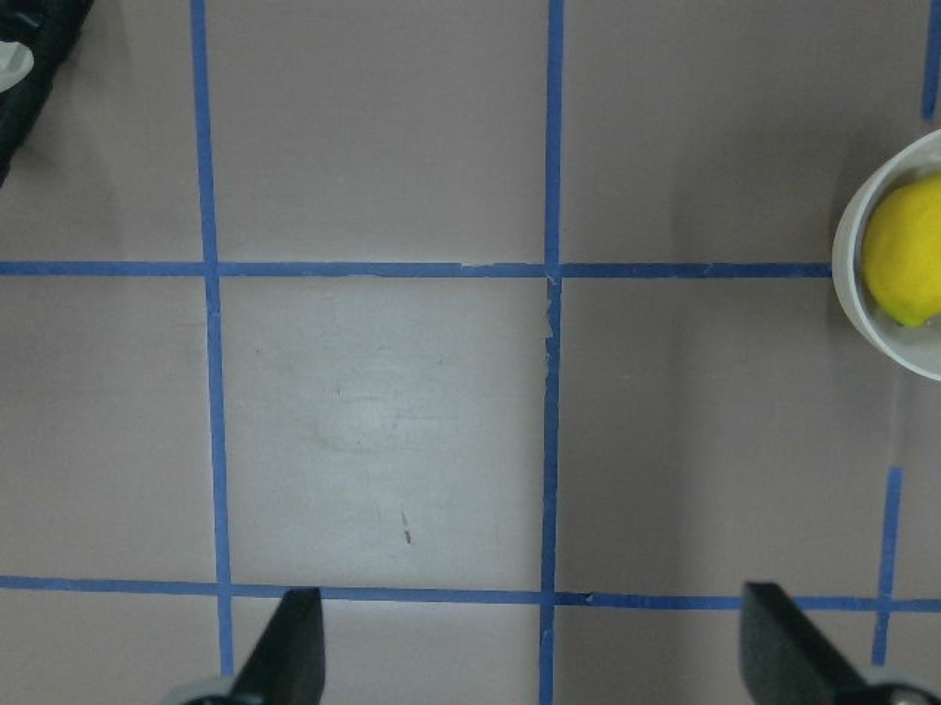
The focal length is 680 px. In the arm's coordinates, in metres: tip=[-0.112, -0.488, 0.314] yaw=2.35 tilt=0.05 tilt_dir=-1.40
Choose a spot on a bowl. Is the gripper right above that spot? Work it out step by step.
Bowl: at (850, 278)
Going straight down, the gripper lands at: (513, 397)
Gap right in the image ≈ 0.199 m
Gap up in the image ≈ 0.079 m
Image right, in the arm's axes = (cos(yaw), sin(yaw)) = (cos(2.35), sin(2.35)) = (-0.703, 0.711)
Image up, in the arm's axes = (-sin(yaw), cos(yaw)) = (-0.711, -0.703)
Move = gap right × image right + gap up × image up = 0.199 × (-0.703, 0.711) + 0.079 × (-0.711, -0.703) = (-0.196, 0.086) m
Target = tip + move = (-0.112, -0.488) + (-0.196, 0.086) = (-0.308, -0.402) m
Length of the move = √((-0.196)² + 0.086²) = 0.214 m
Lined up (within 0.02 m)? 0.214 ≥ 0.02, so no
